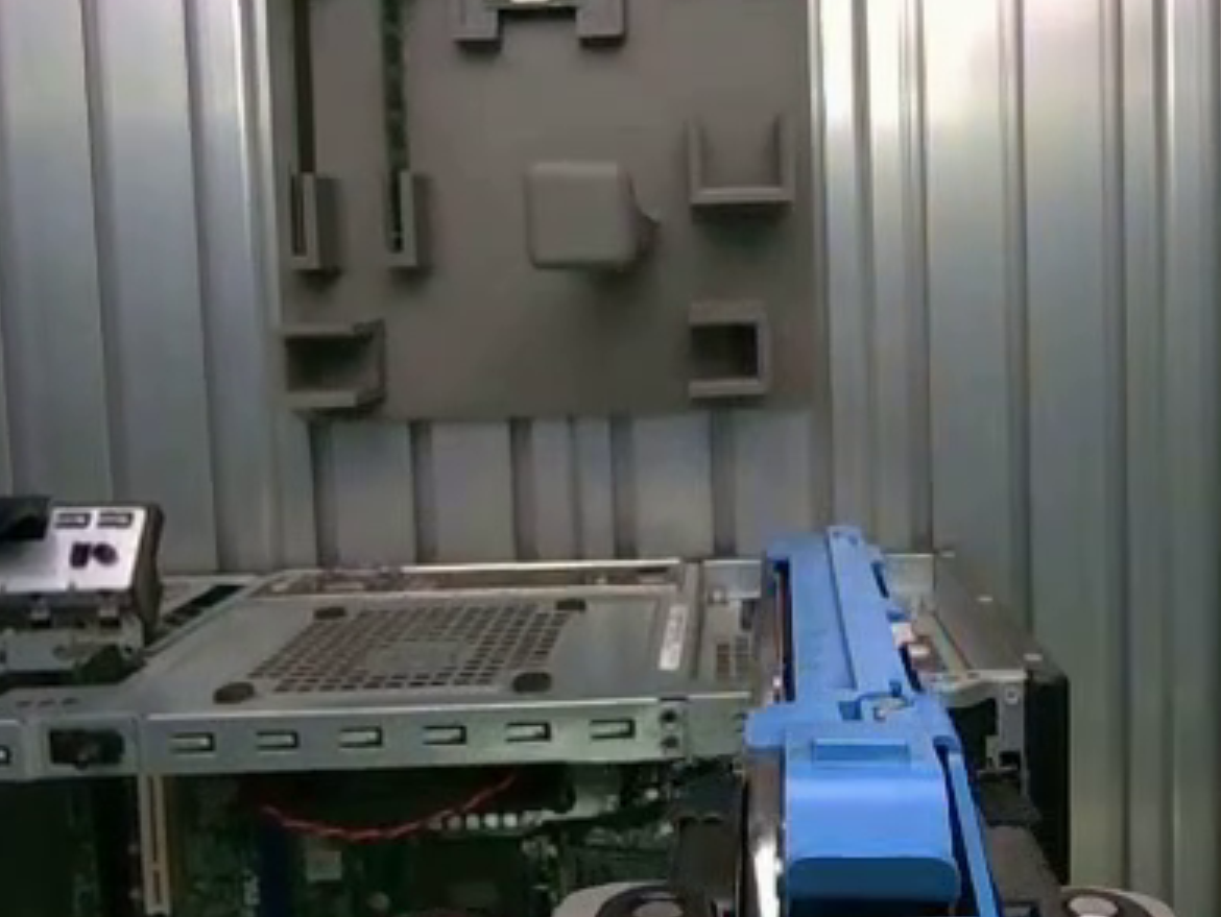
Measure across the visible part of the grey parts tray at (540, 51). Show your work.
Real size ≈ 20.0 cm
Edge pixels: (277, 139), (809, 124)
Size in the image = sqrt((809 - 277)^2 + (139 - 124)^2) = 532 px
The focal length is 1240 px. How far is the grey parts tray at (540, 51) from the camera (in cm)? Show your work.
Distance = focal length * real size / size in the image = 1240 * 20.0 / 532 = 46.6 cm
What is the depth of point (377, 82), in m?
0.468
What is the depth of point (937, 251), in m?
0.491
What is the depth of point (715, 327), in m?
0.456
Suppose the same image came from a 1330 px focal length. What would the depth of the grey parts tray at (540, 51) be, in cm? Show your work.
Distance = focal length * real size / size in the image = 1330 * 20.0 / 532 = 50.0 cm
